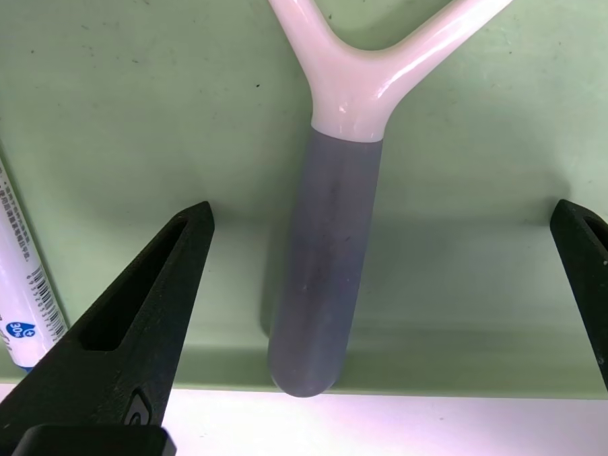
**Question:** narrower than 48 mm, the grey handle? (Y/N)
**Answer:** Y

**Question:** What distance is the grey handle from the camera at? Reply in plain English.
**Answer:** It's 106 mm away.

